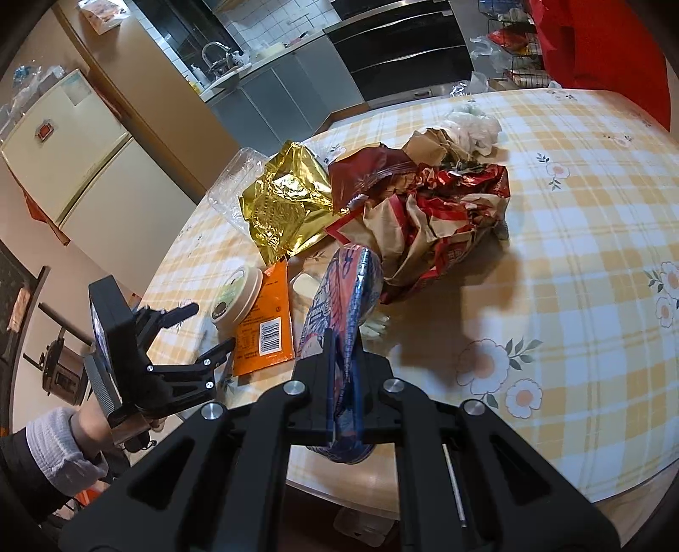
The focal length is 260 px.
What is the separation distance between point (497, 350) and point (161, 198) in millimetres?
1158

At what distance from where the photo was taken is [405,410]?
2.61 inches

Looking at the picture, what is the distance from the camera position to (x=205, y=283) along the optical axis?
38.7 cm

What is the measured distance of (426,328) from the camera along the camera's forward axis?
7.33 inches

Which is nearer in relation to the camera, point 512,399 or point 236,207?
point 512,399

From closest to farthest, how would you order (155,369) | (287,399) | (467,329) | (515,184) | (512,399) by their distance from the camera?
(287,399) < (512,399) < (467,329) < (155,369) < (515,184)

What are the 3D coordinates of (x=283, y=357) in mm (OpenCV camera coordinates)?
(-50, 75, 217)

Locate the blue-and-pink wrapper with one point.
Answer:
(344, 297)

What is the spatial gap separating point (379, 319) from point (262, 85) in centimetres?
170.7

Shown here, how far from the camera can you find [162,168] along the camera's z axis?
0.861 meters

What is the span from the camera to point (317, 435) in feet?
0.209

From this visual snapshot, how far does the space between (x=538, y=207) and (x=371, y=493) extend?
27.5 centimetres

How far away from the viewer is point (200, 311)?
349 millimetres

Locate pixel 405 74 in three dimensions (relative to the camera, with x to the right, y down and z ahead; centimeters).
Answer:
(47.4, -143.3, 145.6)

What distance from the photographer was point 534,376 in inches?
4.97

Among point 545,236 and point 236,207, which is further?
point 236,207

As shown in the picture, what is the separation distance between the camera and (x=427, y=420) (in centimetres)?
6.1

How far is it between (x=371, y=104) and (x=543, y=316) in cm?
211.7
